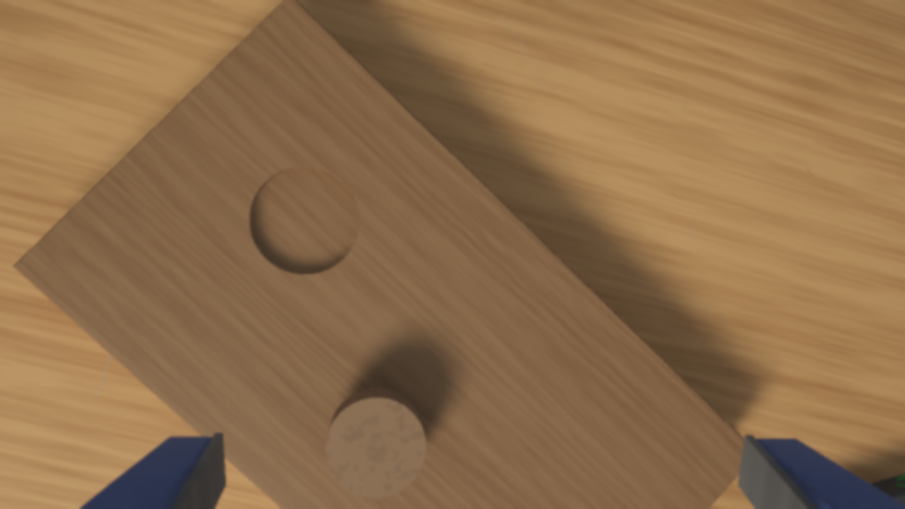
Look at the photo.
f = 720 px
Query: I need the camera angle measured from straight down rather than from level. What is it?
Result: 6 degrees
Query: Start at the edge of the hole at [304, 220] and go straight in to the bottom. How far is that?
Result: 0.3 centimeters
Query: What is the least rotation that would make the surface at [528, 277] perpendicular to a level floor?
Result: 90 degrees
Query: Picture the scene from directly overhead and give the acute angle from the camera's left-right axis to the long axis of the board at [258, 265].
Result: 44 degrees
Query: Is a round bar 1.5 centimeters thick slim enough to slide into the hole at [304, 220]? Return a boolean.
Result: True
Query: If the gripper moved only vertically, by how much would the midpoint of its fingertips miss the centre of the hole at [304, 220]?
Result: 5.6 centimeters
